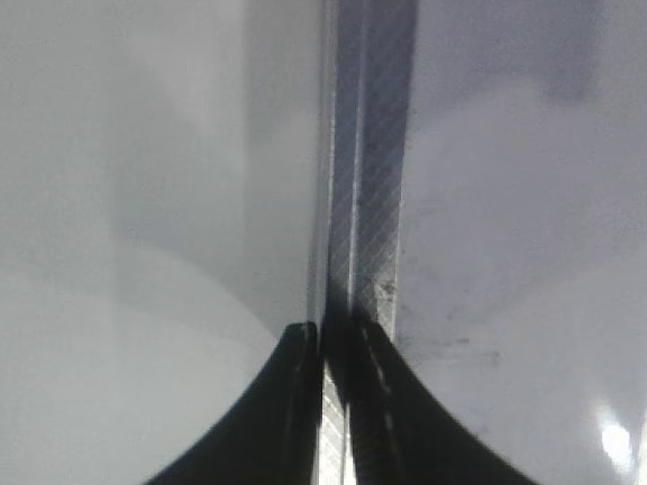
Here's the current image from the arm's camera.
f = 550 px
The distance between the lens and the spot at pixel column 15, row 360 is 0.124 metres.
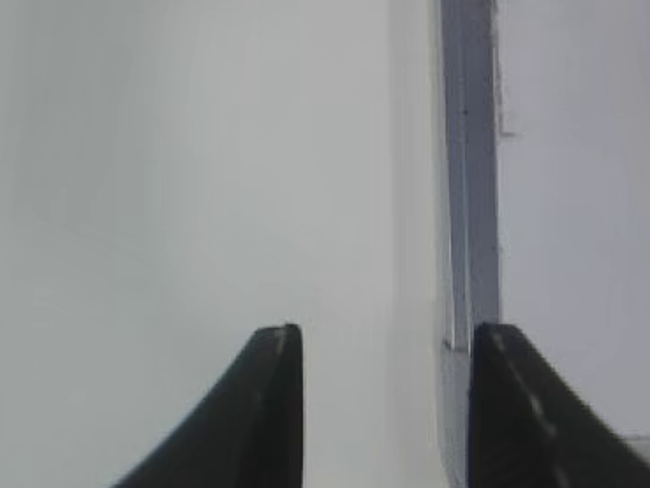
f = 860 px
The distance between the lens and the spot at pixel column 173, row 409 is 0.292 metres.
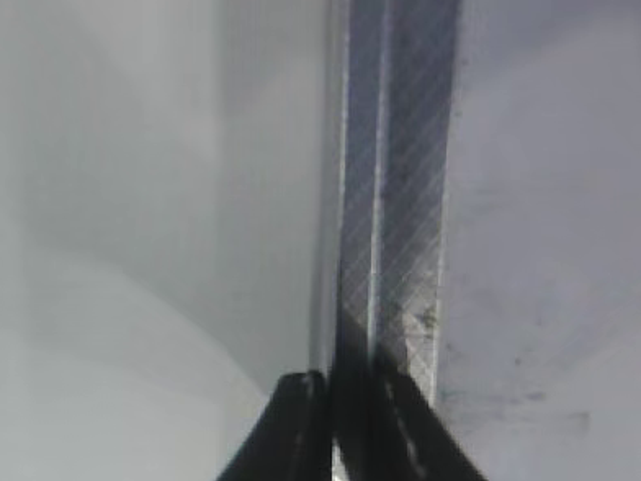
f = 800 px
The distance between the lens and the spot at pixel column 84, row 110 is 0.115 metres.
